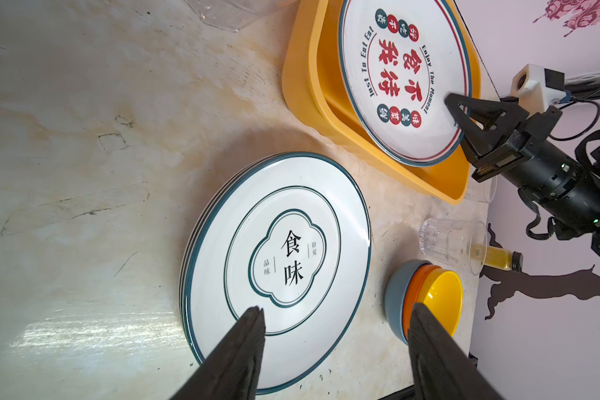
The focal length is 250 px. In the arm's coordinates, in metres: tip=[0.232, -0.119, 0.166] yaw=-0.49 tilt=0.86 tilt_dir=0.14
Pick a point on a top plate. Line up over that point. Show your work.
Top plate: pixel (404, 60)
Going straight down, the gripper lands at: (212, 250)
Error right in the image ≈ 0.191 m
Error up in the image ≈ 0.170 m
Image right, in the arm's axes = (cos(yaw), sin(yaw)) = (cos(-0.49), sin(-0.49)) = (0.882, -0.471)
Image up, in the arm's axes = (-sin(yaw), cos(yaw)) = (0.471, 0.882)
Move = error right × image right + error up × image up = 0.191 × (0.882, -0.471) + 0.170 × (0.471, 0.882) = (0.249, 0.060) m
Goal = tip + move = (0.232, -0.119) + (0.249, 0.060) = (0.481, -0.059) m
Length of the move = √(0.249² + 0.060²) = 0.256 m
Lined up before the move (within 0.02 m)? 0.256 ≥ 0.02, so no
